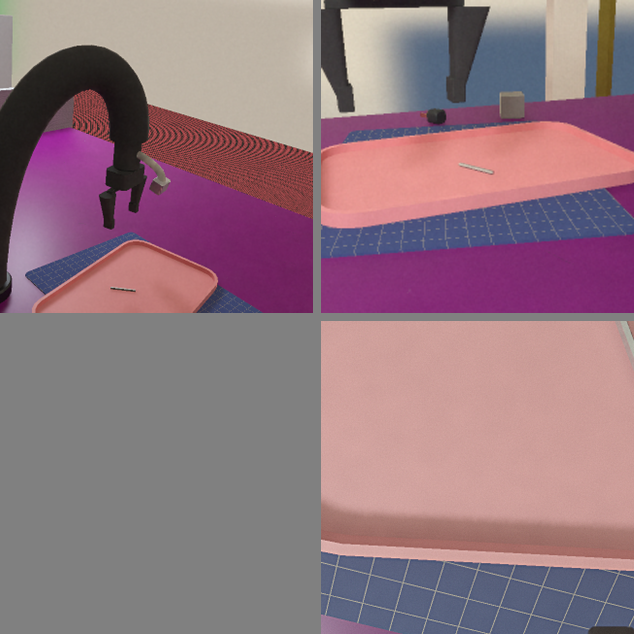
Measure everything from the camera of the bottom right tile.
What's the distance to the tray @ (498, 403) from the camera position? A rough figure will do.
About 0.17 m.

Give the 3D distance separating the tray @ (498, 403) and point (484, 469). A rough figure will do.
About 0.03 m.

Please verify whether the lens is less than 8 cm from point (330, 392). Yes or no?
No.

